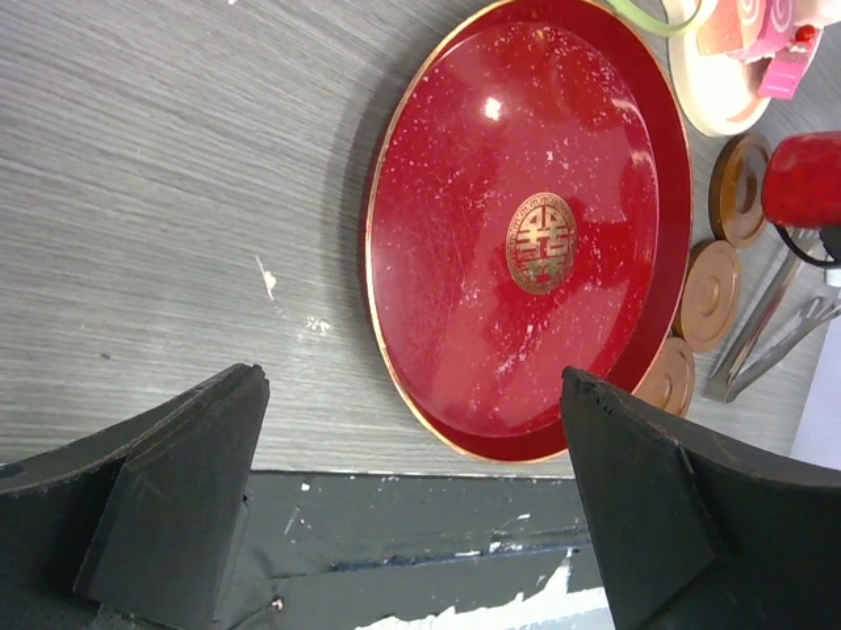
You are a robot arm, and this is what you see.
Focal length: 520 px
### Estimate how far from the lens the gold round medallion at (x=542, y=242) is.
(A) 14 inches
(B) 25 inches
(A)

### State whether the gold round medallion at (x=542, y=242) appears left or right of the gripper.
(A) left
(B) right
(B)

